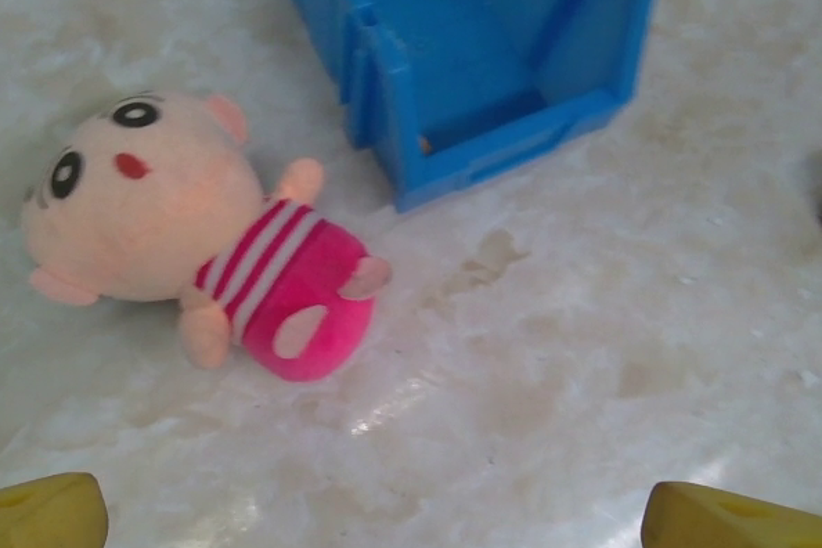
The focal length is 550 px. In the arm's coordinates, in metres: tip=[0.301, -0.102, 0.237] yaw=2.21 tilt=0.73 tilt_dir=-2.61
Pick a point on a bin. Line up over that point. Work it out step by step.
Bin: pixel (490, 68)
Spot straight below the gripper: (335, 474)
Gap right in the image ~ 0.102 m
Gap up in the image ~ 0.272 m
Image right, in the arm's axes = (cos(yaw), sin(yaw)) = (cos(2.21), sin(2.21)) = (-0.597, 0.803)
Image up, in the arm's axes = (-sin(yaw), cos(yaw)) = (-0.803, -0.597)
Move = gap right * image right + gap up * image up = 0.102 * (-0.597, 0.803) + 0.272 * (-0.803, -0.597) = (-0.279, -0.080) m
Goal = tip + move = (0.301, -0.102) + (-0.279, -0.080) = (0.022, -0.182) m
Distance to move = sqrt((-0.279)**2 + (-0.080)**2) = 0.290 m
Lined up before the move (within 0.02 m)? 0.290 >= 0.02, so no
